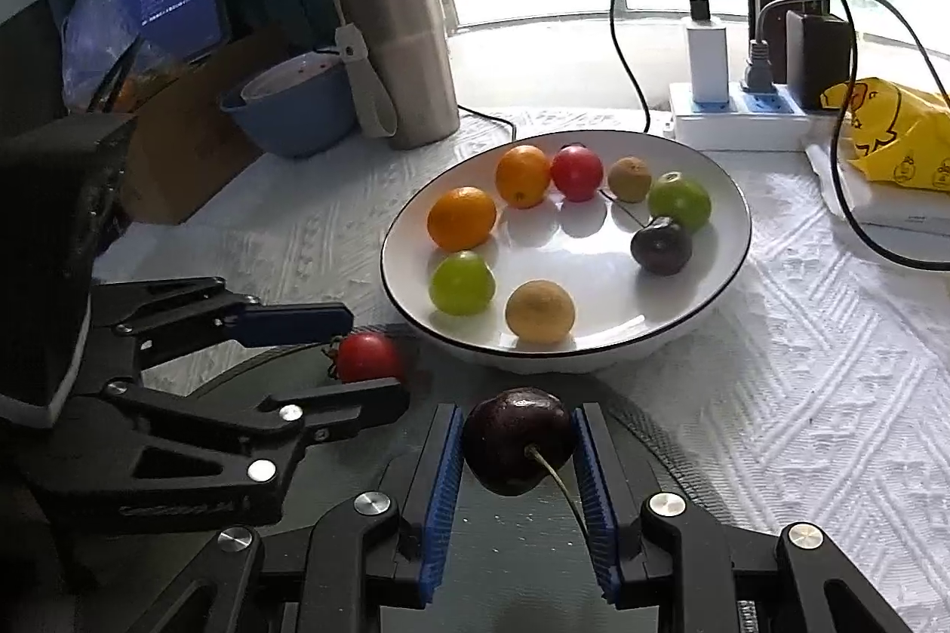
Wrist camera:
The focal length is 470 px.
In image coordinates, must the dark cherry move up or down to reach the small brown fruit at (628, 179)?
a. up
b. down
a. up

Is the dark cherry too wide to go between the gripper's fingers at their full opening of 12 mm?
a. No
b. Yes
b. Yes

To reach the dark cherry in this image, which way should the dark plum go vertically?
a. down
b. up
a. down

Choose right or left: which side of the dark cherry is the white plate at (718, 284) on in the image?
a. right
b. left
a. right

